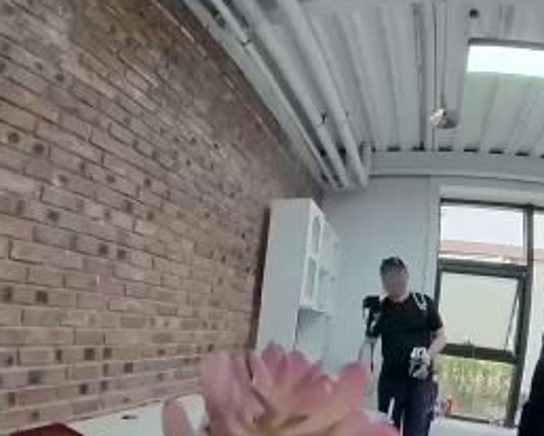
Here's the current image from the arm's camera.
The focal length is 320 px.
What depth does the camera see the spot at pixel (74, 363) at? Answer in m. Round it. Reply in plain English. The range from the camera to the spot at pixel (74, 363) is 0.83 meters.
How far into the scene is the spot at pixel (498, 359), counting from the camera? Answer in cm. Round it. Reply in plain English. Relative to the camera, the spot at pixel (498, 359) sits at a depth of 248 centimeters.
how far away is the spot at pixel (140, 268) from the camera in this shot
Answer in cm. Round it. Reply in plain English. The estimated depth of the spot at pixel (140, 268) from the camera is 115 centimeters.
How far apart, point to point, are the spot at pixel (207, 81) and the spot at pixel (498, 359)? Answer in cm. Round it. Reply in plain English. The distance of the spot at pixel (207, 81) from the spot at pixel (498, 359) is about 327 centimeters.
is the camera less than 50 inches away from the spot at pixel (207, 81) no
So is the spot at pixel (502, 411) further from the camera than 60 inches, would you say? yes
